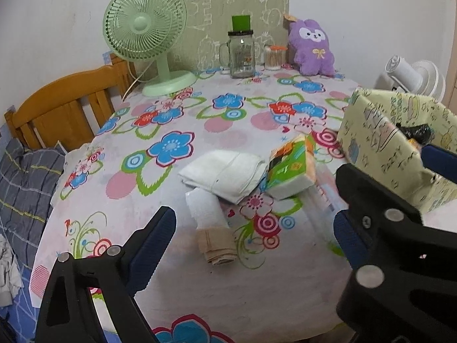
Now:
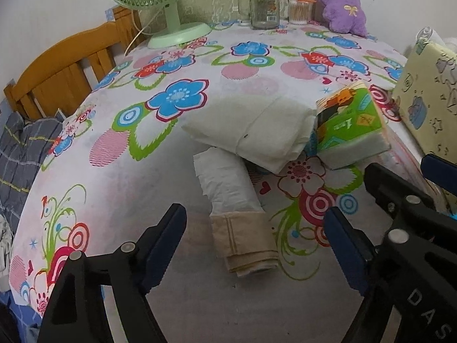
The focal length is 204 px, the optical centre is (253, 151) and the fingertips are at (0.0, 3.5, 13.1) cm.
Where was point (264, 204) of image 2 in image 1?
[230, 223]
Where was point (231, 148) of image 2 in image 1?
[208, 188]
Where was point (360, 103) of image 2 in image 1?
[295, 154]
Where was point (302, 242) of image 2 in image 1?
[254, 246]
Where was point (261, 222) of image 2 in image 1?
[226, 232]
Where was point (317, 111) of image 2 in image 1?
[270, 159]
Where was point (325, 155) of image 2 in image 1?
[271, 191]
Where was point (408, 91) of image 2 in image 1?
[347, 134]
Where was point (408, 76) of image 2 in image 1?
[346, 122]
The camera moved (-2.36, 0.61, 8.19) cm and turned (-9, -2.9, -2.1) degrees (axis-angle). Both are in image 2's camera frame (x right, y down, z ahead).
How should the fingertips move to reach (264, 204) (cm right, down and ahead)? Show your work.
Match in image 1: (230, 223)
Lens distortion: small
Corrected for the turn = (230, 223) rotated by (9, 2.9, 2.1) degrees = (239, 188)
Shift in x = 239 - 264 = -25 px
Pixels from centre = 239 - 253 = -14 px
Depth = (focal length · move right - pixels from centre · move ahead) / shift = (204 · (-2.36) - (-14) · 8.19) / (-25) = (-481.44 - (-114.66)) / (-25) = -366.78 / (-25) = 14.7 cm
Right of the camera = (x - centre x) · depth / focal length = (264 - 253) · 14.7 / 204 = 0.8 cm
Down from the camera = (y - centre y) · depth / focal length = (204 - 151) · 14.7 / 204 = 3.8 cm
Offset = (right, down, depth) - fingertips = (0.8, 3.8, 14.7) - (0.0, 3.5, 13.1) = (0.8, 0.3, 1.6) cm
Is that point where the fingertips would close? maybe
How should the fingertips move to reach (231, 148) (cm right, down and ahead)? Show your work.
Match in image 1: (208, 188)
Lens distortion: too large to triangulate
Depth by eye ≈ 13.8 cm
Right of the camera = (x - centre x) · depth / focal length = (231 - 253) · 13.8 / 204 = -1.5 cm
Down from the camera = (y - centre y) · depth / focal length = (148 - 151) · 13.8 / 204 = -0.2 cm
Offset = (right, down, depth) - fingertips = (-1.5, -0.2, 13.8) - (0.0, 3.5, 13.1) = (-1.5, -3.7, 0.7) cm
Is that point where the fingertips would close? no
